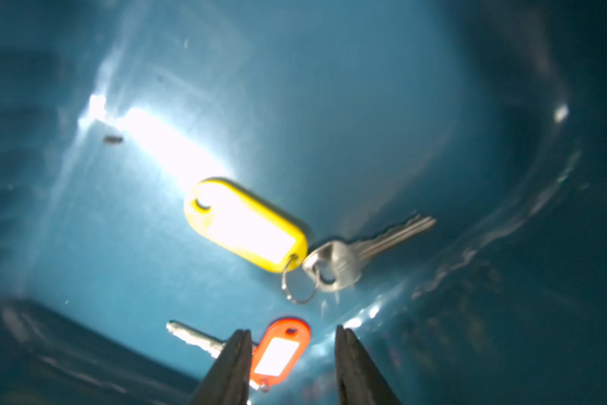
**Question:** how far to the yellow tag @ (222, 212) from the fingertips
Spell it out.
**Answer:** two inches

